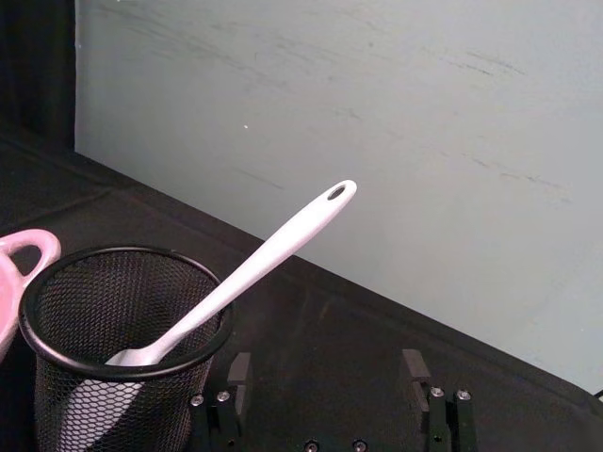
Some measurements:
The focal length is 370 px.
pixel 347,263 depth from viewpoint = 0.771 metres
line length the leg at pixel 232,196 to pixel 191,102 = Not in frame
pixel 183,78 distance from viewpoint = 0.739 metres
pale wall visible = 1
